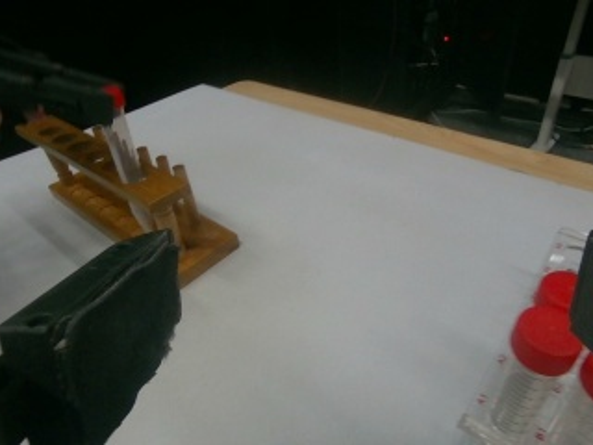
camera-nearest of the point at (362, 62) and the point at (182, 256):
point at (182, 256)
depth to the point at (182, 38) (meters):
1.38
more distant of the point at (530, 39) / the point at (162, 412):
point at (530, 39)
